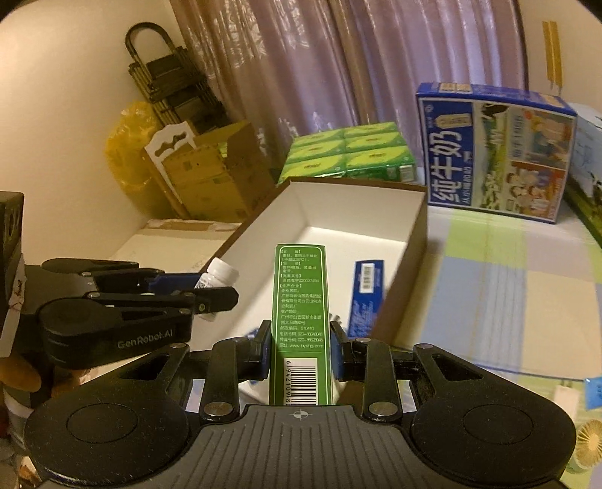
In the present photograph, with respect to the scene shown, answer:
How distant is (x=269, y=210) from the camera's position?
459mm

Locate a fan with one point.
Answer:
(588, 440)

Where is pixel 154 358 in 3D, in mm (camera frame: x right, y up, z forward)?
(-47, -31, 78)

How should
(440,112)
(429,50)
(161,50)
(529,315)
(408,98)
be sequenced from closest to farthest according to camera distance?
(529,315), (440,112), (429,50), (408,98), (161,50)

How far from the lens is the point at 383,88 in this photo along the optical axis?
1.164m

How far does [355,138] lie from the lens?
0.582m

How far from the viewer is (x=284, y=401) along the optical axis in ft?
0.351

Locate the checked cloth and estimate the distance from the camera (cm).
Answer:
[508, 286], 33.3 cm

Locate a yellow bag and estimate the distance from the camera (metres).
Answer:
(123, 158), 1.171 metres

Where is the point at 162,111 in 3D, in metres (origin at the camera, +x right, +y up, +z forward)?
(-0.815, 0.880, 1.355)

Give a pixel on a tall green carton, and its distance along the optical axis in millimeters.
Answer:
[301,312], 131 millimeters

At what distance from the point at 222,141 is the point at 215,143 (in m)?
0.058

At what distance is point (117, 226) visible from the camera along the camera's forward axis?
137.9 cm

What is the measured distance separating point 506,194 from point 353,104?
116.0 cm

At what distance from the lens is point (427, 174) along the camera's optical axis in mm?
456

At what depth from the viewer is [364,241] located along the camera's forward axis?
487 millimetres

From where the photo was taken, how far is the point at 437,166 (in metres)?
0.434

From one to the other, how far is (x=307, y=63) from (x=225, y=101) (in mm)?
673

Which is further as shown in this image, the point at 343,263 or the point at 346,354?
the point at 343,263

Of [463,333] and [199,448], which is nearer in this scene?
[199,448]

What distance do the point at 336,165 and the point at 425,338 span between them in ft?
1.148
